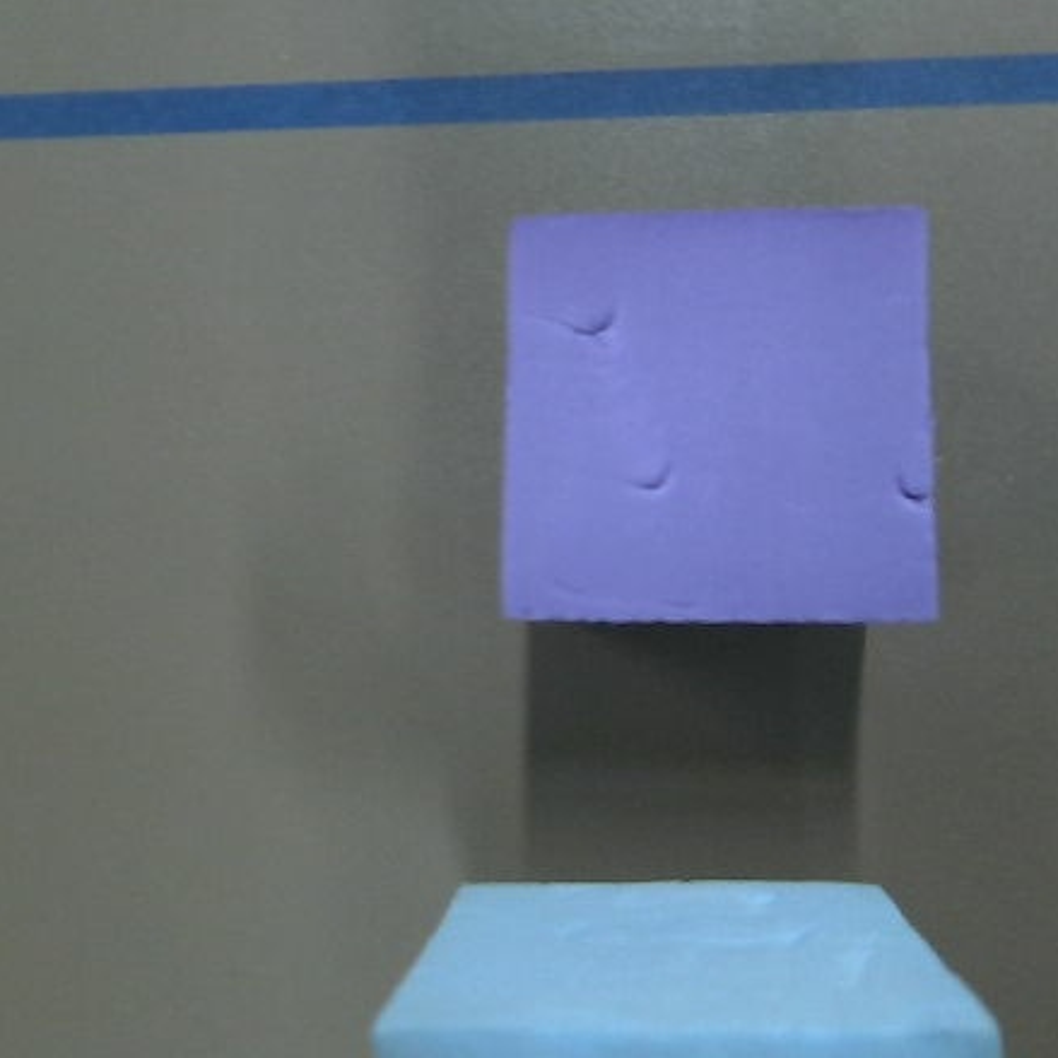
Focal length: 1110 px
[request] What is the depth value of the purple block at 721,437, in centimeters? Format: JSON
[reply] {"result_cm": 16.0}
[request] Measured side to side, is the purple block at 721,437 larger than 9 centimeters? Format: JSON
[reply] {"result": false}
